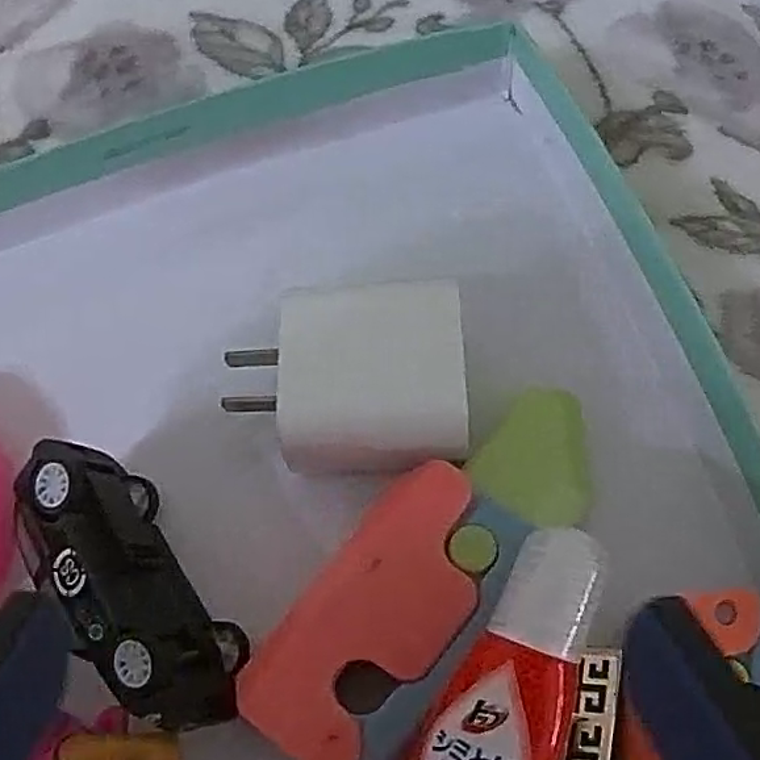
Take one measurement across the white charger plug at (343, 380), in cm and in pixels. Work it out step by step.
Actual size ≈ 4.3 cm
Endpoints: (337, 289), (350, 472)
Apparent size = √((350 - 337)² + (472 - 289)²) = 183 px
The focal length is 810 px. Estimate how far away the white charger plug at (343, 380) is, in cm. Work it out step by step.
Distance from the camera = focal length × actual size / apparent size = 810 × 4.3 / 183 = 19.0 cm
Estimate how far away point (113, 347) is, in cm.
22.6
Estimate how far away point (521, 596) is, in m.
0.151
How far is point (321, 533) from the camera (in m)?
0.197
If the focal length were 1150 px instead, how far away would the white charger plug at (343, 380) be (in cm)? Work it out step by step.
Distance from the camera = focal length × actual size / apparent size = 1150 × 4.3 / 183 = 27.0 cm
